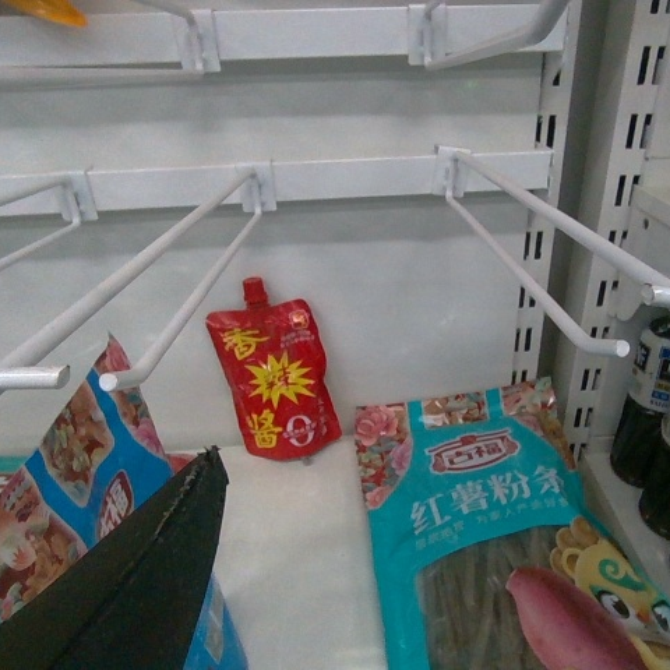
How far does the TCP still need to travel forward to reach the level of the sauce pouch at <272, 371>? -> 353mm
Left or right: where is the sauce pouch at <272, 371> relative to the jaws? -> left
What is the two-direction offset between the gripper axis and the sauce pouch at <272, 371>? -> left 126mm, down 205mm
